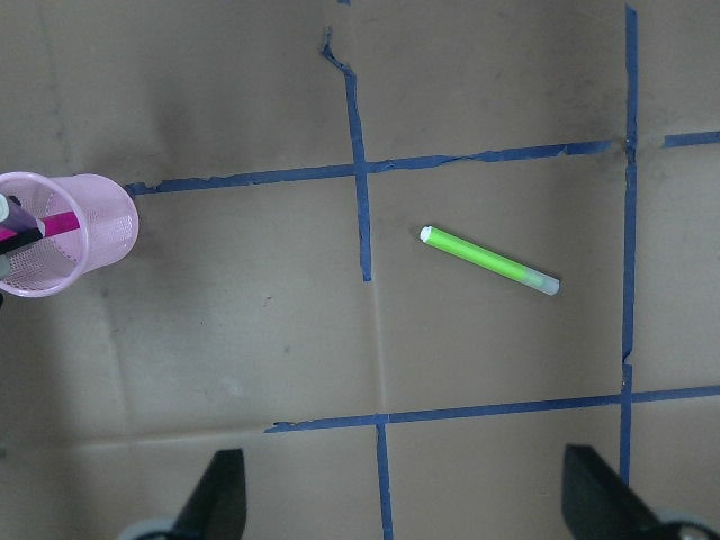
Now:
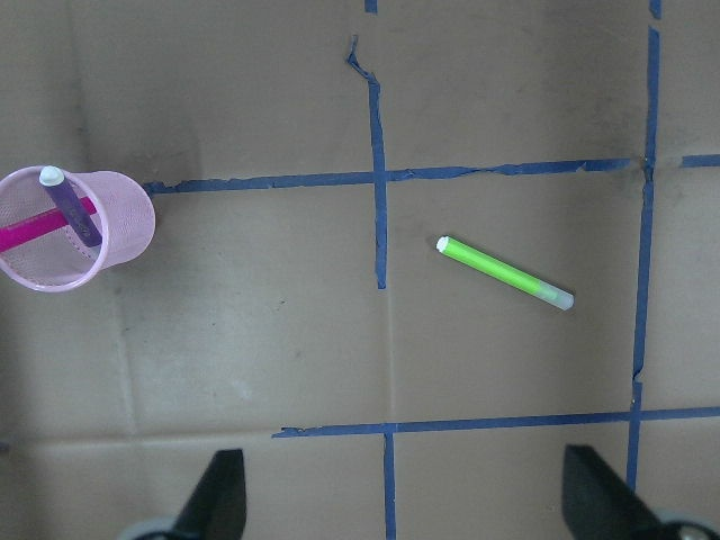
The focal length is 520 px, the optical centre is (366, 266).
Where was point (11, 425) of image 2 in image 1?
[7, 430]
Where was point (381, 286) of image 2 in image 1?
[367, 278]
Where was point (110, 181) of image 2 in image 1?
[91, 184]
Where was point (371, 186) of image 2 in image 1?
[352, 178]
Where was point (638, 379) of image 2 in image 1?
[628, 362]
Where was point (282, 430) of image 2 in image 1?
[275, 425]
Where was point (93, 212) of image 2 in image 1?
[72, 217]
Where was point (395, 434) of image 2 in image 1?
[387, 425]
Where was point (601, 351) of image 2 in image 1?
[590, 335]
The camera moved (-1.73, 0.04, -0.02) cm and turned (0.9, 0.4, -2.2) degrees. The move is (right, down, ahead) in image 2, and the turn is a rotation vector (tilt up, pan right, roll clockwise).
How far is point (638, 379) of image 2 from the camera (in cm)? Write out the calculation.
In image 1: (628, 362)
Lens distortion: small
With the camera's turn undone = (628, 362) rotated by (-0.9, -0.4, 2.2) degrees = (620, 380)
Shift in x = 620 - 638 = -18 px
Pixels from centre = 620 - 366 = 254 px
Depth = (focal length · move right - pixels from centre · move ahead) / shift = (520 · (-1.73) - 254 · (-0.02)) / (-18) = (-899.6 - (-5.08)) / (-18) = -894.52 / (-18) = 49.7 cm
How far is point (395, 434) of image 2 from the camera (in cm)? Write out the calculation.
In image 1: (387, 425)
Lens distortion: small
With the camera's turn undone = (387, 425) rotated by (-0.9, -0.4, 2.2) degrees = (377, 435)
Shift in x = 377 - 395 = -18 px
Pixels from centre = 377 - 366 = 11 px
Depth = (focal length · move right - pixels from centre · move ahead) / shift = (520 · (-1.73) - 11 · (-0.02)) / (-18) = (-899.6 - (-0.22)) / (-18) = -899.38 / (-18) = 50.0 cm
